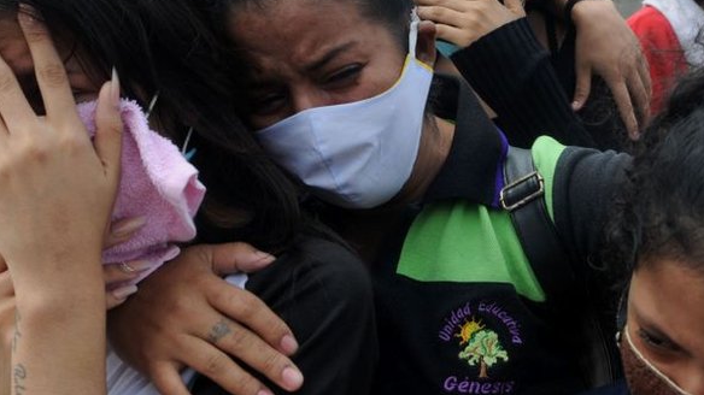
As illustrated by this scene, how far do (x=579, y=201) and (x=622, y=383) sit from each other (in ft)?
0.96

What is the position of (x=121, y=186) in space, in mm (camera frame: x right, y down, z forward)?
(-329, -16, 1507)

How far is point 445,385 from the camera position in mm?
1558

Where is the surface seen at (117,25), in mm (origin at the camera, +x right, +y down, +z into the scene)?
(-326, -240, 1471)

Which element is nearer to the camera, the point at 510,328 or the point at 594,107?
the point at 510,328

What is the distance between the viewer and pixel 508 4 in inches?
91.9

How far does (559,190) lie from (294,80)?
46 cm

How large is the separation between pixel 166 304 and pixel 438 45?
1.07m

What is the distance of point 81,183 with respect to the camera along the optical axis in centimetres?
140

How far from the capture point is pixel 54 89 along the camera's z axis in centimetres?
143

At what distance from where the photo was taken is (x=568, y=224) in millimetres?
1595

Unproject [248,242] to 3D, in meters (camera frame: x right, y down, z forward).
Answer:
(-0.15, 0.07, 1.53)

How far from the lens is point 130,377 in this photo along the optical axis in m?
1.51

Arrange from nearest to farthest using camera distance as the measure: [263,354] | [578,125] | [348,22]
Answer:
1. [263,354]
2. [348,22]
3. [578,125]

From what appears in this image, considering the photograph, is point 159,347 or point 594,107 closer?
point 159,347

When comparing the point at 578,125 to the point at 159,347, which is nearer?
the point at 159,347

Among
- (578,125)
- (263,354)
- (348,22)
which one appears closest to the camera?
(263,354)

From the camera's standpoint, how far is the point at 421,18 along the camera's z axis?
2.24 metres

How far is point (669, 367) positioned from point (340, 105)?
668mm

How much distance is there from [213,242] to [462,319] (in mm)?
391

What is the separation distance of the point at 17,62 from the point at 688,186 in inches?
37.2

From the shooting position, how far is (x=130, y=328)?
1477 mm

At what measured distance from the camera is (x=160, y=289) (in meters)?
1.48
